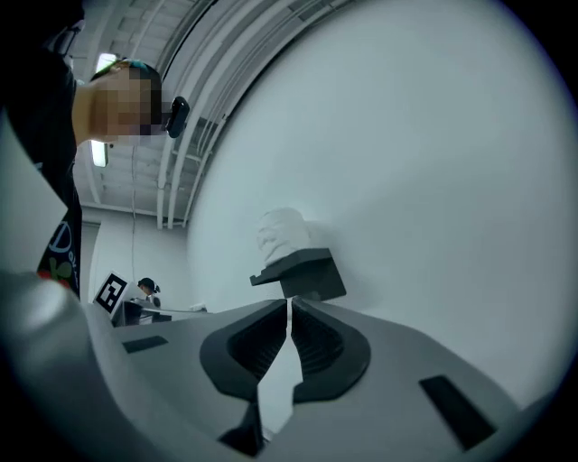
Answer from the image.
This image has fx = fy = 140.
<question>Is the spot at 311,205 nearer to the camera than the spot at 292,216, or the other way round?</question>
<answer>spot at 292,216</answer>
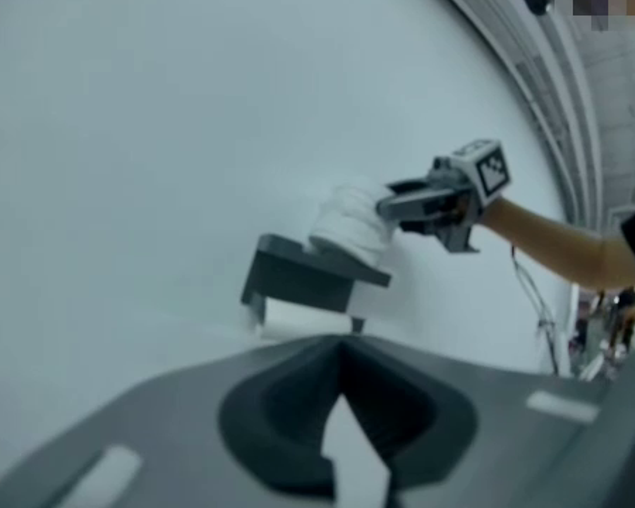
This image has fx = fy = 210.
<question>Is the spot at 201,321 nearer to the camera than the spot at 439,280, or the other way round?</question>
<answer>spot at 201,321</answer>
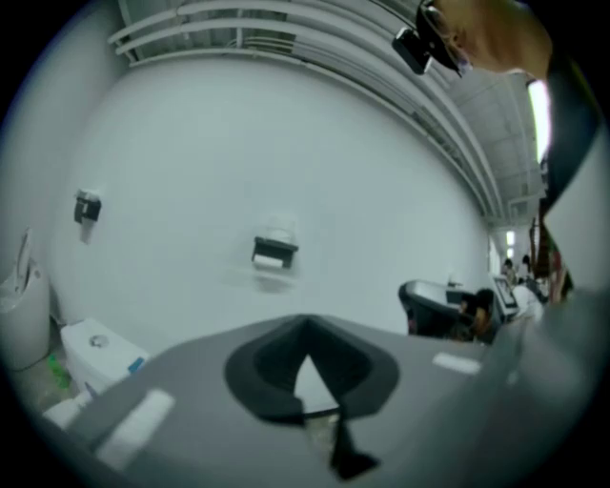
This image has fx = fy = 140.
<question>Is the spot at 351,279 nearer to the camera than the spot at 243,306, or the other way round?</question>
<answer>spot at 243,306</answer>
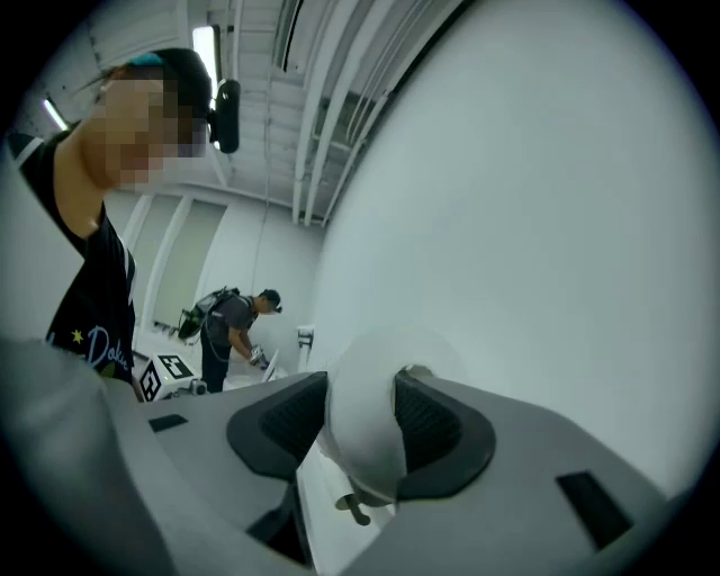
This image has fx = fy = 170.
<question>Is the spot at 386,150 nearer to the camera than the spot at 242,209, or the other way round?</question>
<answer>spot at 386,150</answer>
